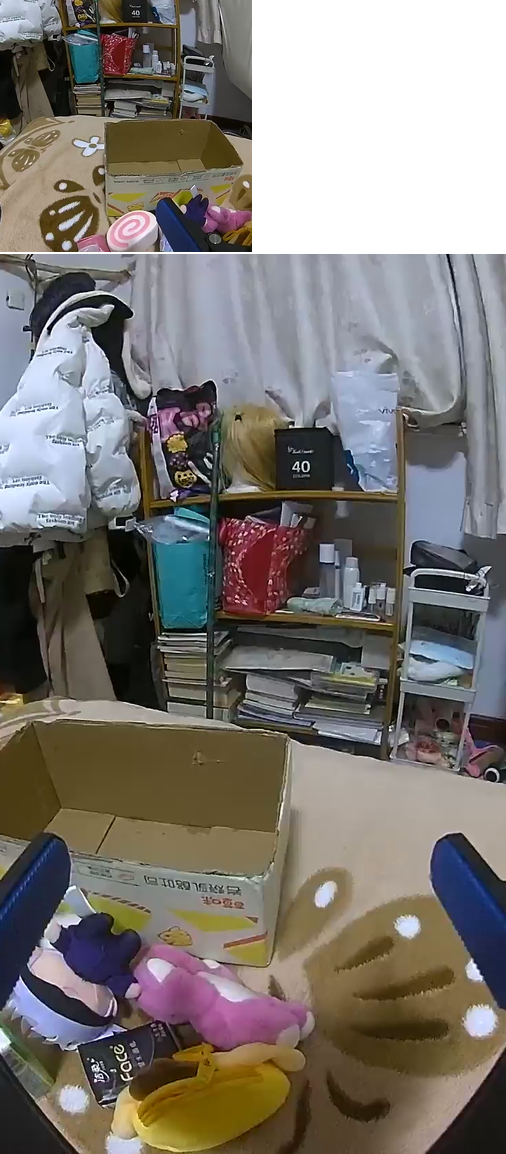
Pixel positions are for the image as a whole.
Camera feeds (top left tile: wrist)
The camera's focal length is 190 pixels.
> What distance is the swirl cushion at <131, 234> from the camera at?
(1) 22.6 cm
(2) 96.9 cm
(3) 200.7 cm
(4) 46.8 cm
1
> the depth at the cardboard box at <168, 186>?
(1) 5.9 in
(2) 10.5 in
2
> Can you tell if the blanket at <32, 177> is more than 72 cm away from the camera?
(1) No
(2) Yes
1
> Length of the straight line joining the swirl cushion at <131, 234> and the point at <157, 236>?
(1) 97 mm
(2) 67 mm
2
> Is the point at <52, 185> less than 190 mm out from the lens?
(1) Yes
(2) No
2
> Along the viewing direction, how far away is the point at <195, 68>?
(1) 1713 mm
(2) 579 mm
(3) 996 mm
3
